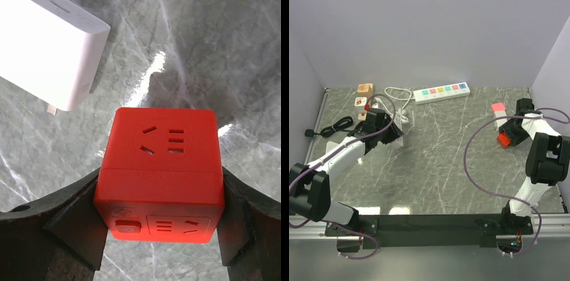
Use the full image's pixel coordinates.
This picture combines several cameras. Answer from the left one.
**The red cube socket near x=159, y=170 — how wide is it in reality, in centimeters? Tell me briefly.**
Somewhere near 5.8 cm.

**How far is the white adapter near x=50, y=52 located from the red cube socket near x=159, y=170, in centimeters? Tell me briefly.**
Just about 9.3 cm.

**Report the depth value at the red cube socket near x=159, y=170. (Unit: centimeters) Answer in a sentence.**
I'd estimate 10.8 cm.

